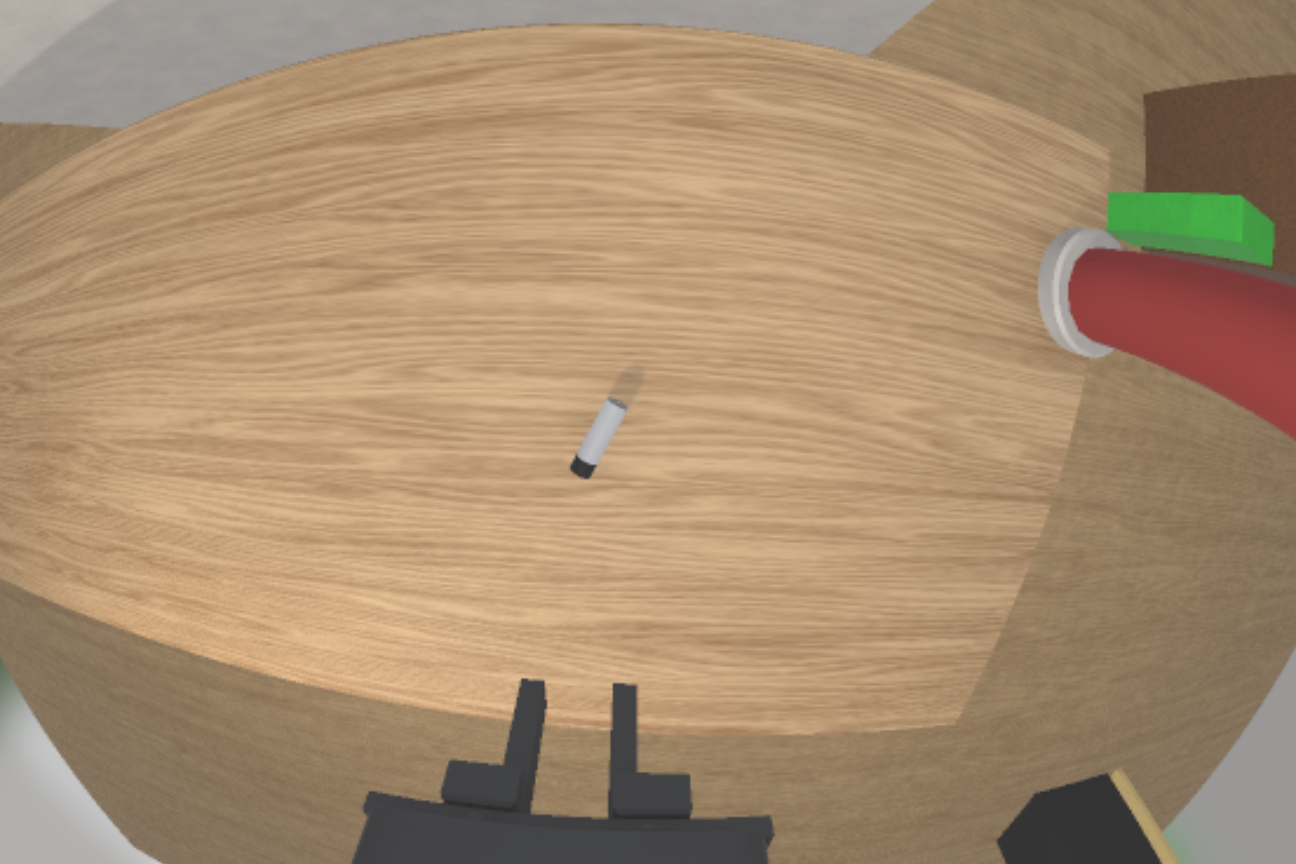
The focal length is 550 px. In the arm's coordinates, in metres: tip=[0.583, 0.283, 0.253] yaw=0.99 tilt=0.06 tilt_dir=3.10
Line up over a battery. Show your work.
Battery: at (597, 437)
Spot straight below the gripper: (618, 439)
Gap right in the image: about -0.012 m
Gap up in the image: about 0.005 m
Image right, in the arm's axes = (cos(yaw), sin(yaw)) = (cos(0.99), sin(0.99)) = (0.549, 0.836)
Image up, in the arm's axes = (-sin(yaw), cos(yaw)) = (-0.836, 0.549)
Move = gap right * image right + gap up * image up = -0.012 * (0.549, 0.836) + 0.005 * (-0.836, 0.549) = (-0.011, -0.007) m
Goal = tip + move = (0.583, 0.283) + (-0.011, -0.007) = (0.572, 0.276) m
Length of the move = sqrt((-0.011)^2 + (-0.007)^2) = 0.013 m
Already lined up (within 0.02 m)? 0.013 < 0.02, so yes
